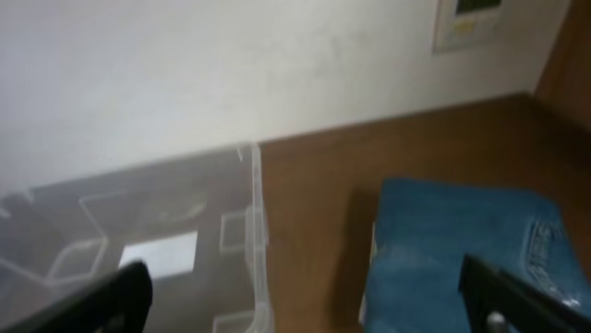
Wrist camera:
[request] pixel (250, 213) or pixel (259, 233) nearer to camera
[reply] pixel (259, 233)
[request] From this vantage point, how far off is pixel (301, 201) in centimeters? Digits only.
[reply] 51.0
[request] Which is farther from the spot the photo was taken from, pixel (519, 16) or pixel (567, 182)?
[reply] pixel (519, 16)
[request] Which one is deeper in the image, pixel (66, 265) or pixel (404, 284)?
[reply] pixel (66, 265)
